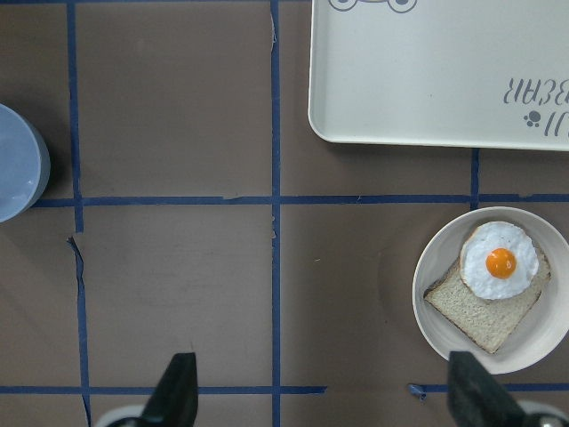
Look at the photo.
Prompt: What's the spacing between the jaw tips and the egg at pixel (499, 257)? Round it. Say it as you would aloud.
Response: thirty-nine centimetres

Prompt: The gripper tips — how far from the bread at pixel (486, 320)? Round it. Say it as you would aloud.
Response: forty-one centimetres

